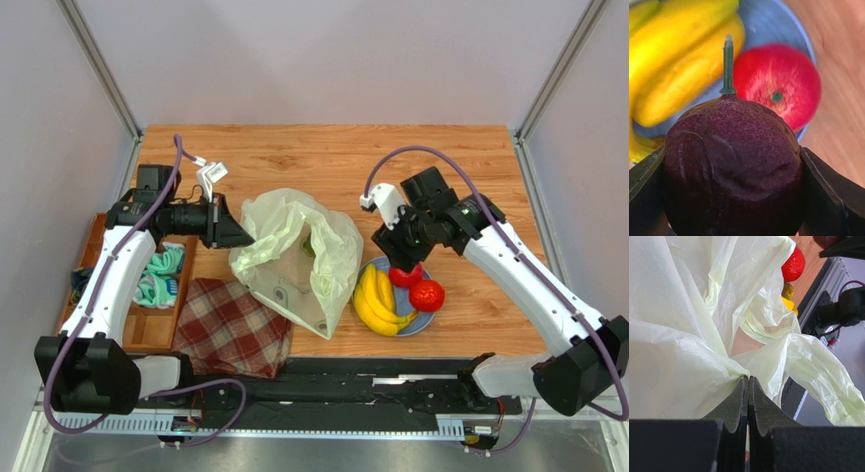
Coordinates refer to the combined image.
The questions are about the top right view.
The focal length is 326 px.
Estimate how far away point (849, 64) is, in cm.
31.4
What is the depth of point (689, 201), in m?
0.111
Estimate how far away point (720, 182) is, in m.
0.106
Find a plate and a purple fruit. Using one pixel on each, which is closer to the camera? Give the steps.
Plate: at (777, 2), depth ≈ 26.8 cm
Purple fruit: at (732, 168), depth ≈ 10.7 cm
Comparison: 10.7 < 26.8
Closer: purple fruit
